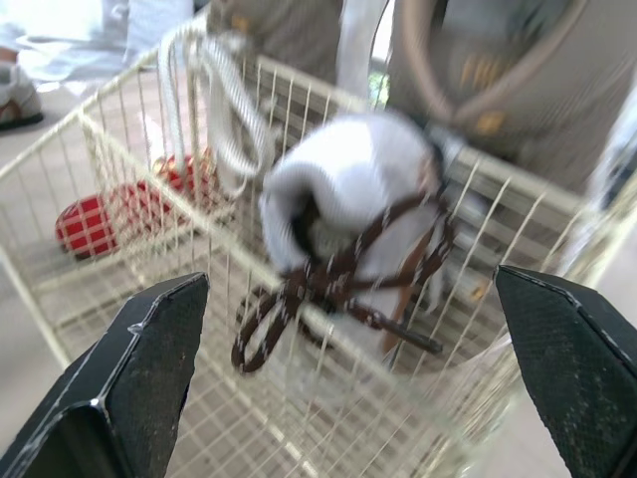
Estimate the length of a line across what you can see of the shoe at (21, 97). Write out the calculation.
Real span ≈ 6.2 cm
Opposite edges: (21, 70), (21, 125)
Apparent span = 125 - 70 = 55 px
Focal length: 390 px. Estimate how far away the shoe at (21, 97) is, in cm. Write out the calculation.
Distance = focal length · real span / apparent span = 390 · 6.2 / 55 = 44.0 cm
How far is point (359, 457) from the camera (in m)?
0.219
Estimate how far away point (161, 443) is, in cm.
7.0
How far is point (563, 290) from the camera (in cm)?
7.6
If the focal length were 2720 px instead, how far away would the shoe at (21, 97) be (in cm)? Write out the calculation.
Distance = focal length · real span / apparent span = 2720 · 6.2 / 55 = 306.6 cm
